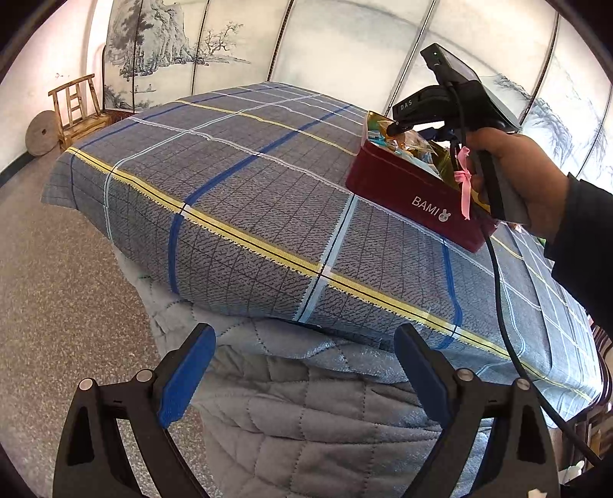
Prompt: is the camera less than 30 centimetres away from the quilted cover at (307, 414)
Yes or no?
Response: yes

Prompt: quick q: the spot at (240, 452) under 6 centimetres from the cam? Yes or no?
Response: no

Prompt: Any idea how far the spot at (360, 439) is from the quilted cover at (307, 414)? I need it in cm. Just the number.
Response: 4.3

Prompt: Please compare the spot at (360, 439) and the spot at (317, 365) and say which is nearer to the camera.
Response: spot at (360, 439)

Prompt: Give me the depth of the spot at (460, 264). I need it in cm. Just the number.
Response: 19.7

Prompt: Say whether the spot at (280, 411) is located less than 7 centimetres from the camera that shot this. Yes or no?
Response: no

